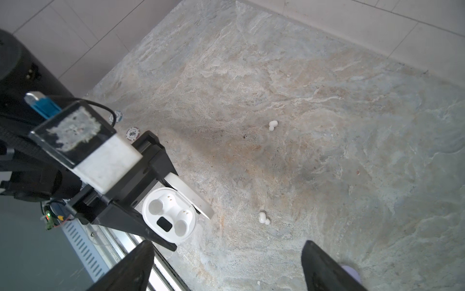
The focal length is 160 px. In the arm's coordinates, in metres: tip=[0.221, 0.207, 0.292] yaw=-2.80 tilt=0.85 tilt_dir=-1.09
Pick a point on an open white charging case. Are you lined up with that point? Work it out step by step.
Open white charging case: at (169, 214)
Going straight down, the gripper lands at: (241, 231)
Gap right in the picture ≈ -0.064 m
Gap up in the picture ≈ 0.023 m
Picture right, in the arm's axes = (cos(yaw), sin(yaw)) = (cos(-2.80), sin(-2.80)) = (-0.942, -0.335)
Picture up, in the arm's axes = (-sin(yaw), cos(yaw)) = (0.335, -0.942)
Move = gap right × picture right + gap up × picture up = -0.064 × (-0.942, -0.335) + 0.023 × (0.335, -0.942) = (0.068, 0.000) m
New position = tip + move = (0.221, 0.207) + (0.068, 0.000) = (0.289, 0.207) m
Distance to move = √(0.068² + 0.000²) = 0.068 m
Lined up (within 0.02 m)? 0.068 ≥ 0.02, so no
